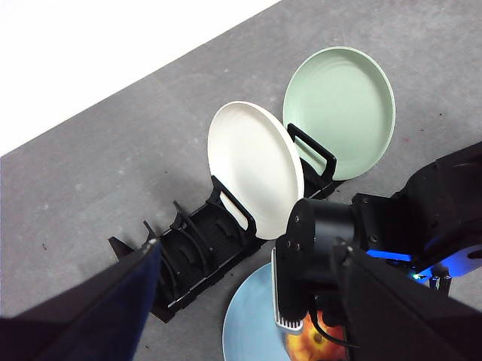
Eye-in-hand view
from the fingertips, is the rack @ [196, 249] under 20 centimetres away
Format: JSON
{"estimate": false}
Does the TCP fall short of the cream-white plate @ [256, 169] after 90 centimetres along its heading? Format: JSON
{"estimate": false}
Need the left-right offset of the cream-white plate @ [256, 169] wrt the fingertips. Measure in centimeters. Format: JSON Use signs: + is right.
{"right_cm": 1.4}
